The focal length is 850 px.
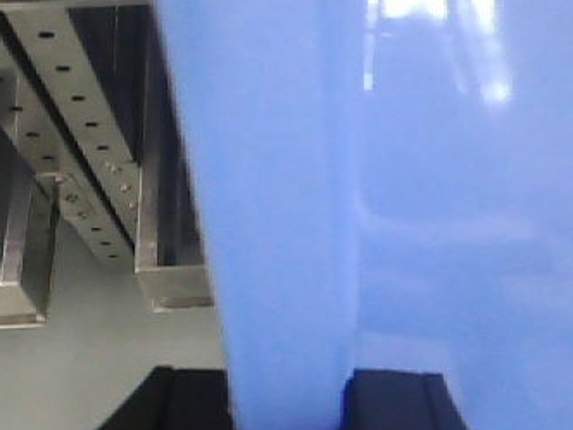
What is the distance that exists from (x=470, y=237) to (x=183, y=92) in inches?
3.92

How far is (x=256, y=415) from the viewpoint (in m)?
0.096

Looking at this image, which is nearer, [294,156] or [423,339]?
[294,156]

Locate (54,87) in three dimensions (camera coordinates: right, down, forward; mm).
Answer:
(-193, -106, 715)

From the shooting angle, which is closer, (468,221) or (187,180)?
(468,221)

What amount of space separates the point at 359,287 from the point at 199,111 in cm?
9.2

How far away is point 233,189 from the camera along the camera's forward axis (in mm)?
85

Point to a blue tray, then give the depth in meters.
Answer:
(558, 180), 0.162 meters

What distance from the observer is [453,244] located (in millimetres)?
168

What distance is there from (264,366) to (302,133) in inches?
1.07

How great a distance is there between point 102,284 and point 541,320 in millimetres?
1038

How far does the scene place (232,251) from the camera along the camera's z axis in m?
0.088

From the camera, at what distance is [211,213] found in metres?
0.086

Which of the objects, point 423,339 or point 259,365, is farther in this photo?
point 423,339

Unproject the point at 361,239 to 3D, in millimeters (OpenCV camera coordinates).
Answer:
(14, 5, 164)

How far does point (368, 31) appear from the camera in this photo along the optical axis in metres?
0.143

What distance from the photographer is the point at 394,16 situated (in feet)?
0.465

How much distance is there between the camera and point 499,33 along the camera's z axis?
0.482ft
